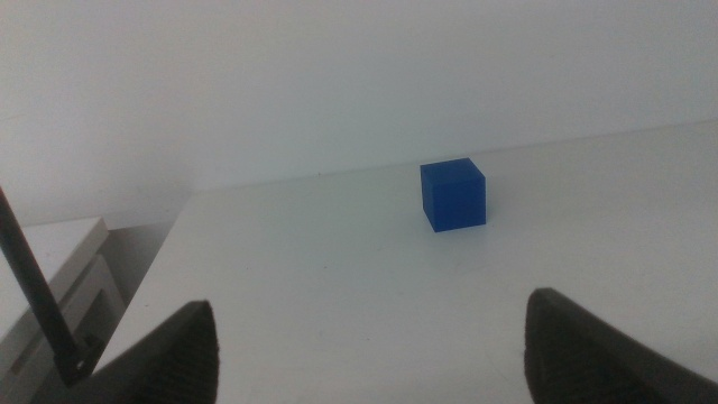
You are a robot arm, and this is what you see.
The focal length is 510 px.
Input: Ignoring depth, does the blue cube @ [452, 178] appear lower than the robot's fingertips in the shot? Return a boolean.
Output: false
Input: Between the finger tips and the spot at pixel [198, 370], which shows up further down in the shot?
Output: the spot at pixel [198, 370]
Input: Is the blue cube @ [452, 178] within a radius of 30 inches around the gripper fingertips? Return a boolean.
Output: true
